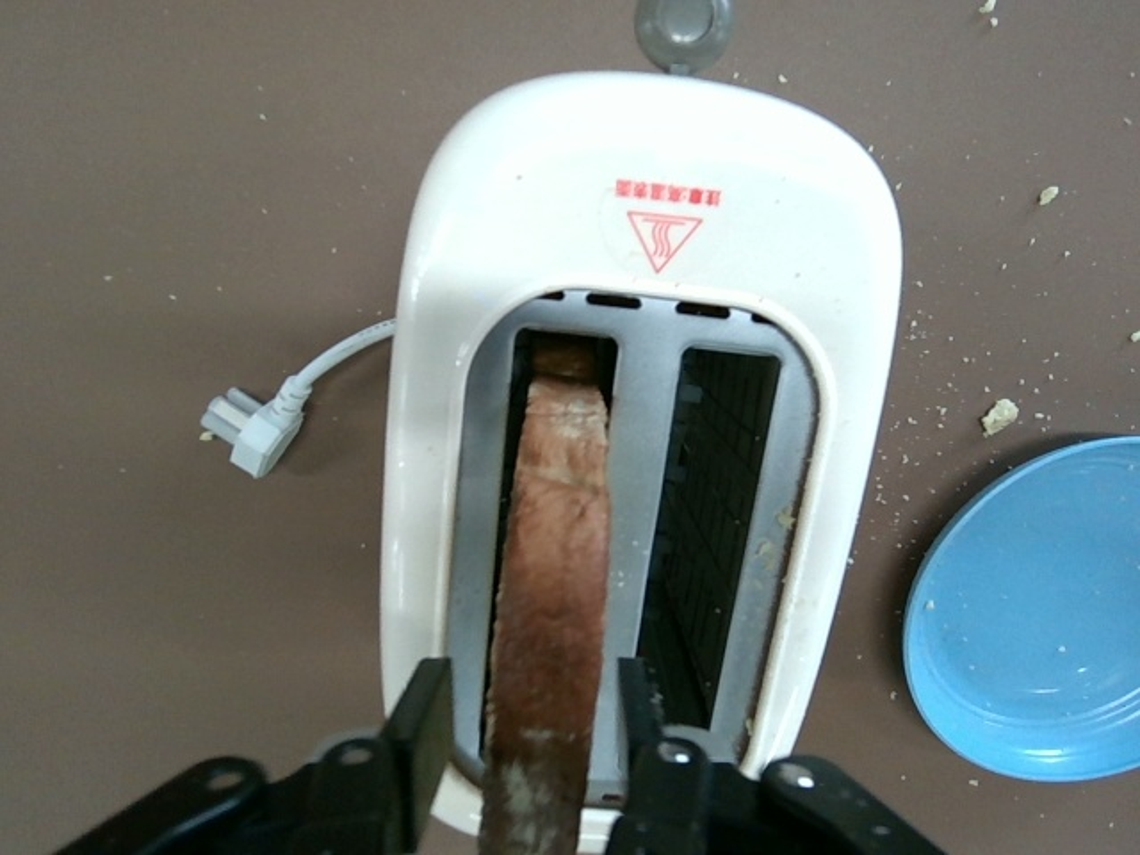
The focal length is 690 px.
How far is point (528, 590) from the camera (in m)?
0.12
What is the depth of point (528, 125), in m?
0.15
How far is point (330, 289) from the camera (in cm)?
31.4
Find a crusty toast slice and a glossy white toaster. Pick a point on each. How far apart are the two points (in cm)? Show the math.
Crusty toast slice: pixel (549, 588), depth: about 11.5 cm
Glossy white toaster: pixel (651, 232), depth: about 15.7 cm
Gap in the image plane: about 7.5 cm
Depth gap = 15.7 - 11.5 = 4.2 cm
Distance = sqrt(gap in the image plane^2 + depth gap^2) = sqrt(7.5^2 + 4.2^2) = 8.6 cm
